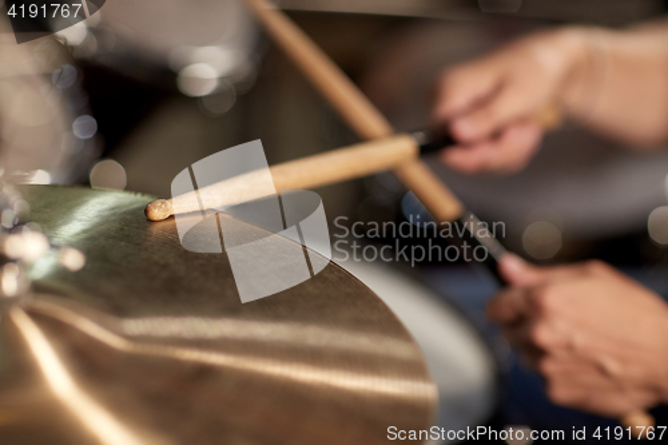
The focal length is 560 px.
From where the picture was taken, the drumstick held in hand @ (326, 170) is about 480 millimetres away.
